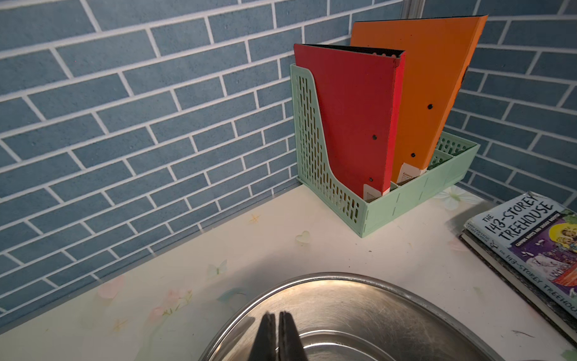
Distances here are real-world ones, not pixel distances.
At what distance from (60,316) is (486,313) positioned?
75.7cm

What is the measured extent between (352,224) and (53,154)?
1.796 ft

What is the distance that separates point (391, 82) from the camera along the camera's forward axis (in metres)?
0.284

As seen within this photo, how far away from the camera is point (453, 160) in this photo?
0.475 m

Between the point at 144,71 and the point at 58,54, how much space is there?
0.098 m

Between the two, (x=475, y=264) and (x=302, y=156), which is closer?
(x=475, y=264)

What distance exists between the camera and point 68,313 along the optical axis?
376mm

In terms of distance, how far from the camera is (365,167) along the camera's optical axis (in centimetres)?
40.3

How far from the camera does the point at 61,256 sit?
387mm

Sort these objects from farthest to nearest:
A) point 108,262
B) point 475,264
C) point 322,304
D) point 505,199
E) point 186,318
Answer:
point 505,199
point 108,262
point 475,264
point 186,318
point 322,304

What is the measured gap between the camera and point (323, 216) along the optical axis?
1.659 feet

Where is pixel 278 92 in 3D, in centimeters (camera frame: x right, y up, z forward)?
(-2.4, 17.8, 47.7)

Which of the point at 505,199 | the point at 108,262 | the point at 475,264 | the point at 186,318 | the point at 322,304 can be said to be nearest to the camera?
the point at 322,304

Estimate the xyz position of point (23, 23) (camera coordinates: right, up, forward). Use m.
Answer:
(-0.325, 0.181, 0.256)

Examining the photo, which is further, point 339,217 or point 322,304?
point 339,217

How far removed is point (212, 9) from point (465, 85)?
543mm

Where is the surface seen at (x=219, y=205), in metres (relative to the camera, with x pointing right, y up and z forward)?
(-0.178, -0.062, 0.532)

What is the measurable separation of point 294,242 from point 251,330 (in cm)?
25.7

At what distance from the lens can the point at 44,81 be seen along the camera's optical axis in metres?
0.286

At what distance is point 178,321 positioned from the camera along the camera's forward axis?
35.1 cm

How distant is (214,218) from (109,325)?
0.912 ft

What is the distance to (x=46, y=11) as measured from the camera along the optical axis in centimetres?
26.2
